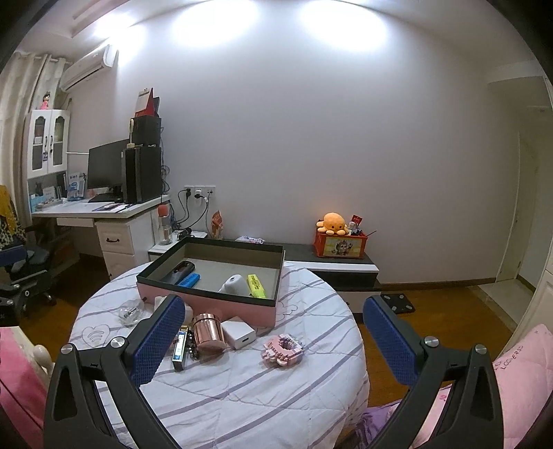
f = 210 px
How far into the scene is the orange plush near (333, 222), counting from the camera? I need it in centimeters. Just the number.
126.8
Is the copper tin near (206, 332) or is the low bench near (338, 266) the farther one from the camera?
low bench
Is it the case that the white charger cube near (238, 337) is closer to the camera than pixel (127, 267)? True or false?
true
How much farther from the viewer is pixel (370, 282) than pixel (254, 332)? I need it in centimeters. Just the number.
90.0
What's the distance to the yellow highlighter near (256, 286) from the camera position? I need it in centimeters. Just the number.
42.8
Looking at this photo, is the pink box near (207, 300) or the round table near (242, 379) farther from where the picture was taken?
pink box
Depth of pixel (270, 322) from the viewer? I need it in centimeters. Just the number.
33.6
